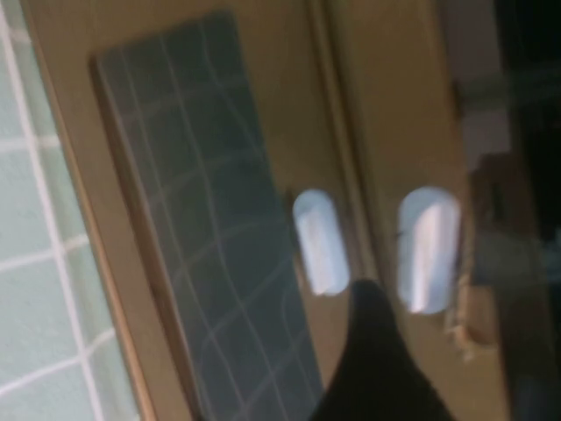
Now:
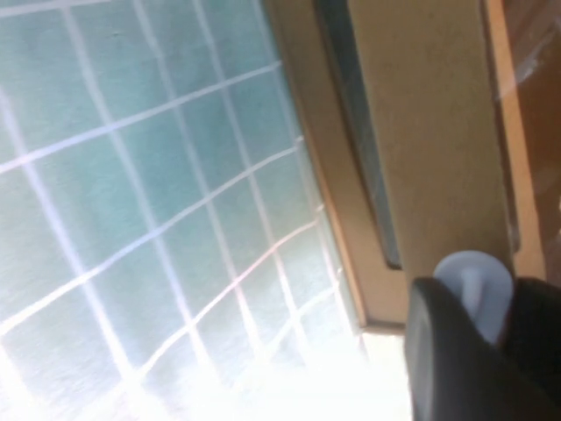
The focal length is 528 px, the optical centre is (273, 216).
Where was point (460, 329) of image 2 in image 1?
on the gripper
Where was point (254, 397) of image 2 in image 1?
out of view
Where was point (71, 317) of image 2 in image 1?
out of view
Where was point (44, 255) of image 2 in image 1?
out of view
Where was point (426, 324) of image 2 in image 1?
on the gripper
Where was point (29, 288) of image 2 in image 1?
out of view
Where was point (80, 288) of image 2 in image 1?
out of view
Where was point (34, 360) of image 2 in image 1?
out of view
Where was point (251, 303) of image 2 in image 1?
out of view
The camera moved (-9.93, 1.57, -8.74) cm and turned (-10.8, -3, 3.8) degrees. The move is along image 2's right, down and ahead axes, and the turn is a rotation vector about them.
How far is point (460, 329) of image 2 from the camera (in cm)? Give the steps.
Same point in image 1: it moves with the camera, so can't triangulate
Depth by eye ≈ 8.8 cm
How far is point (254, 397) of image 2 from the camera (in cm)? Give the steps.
Same point in image 1: out of view, so can't triangulate
Depth by eye ≈ 28.9 cm
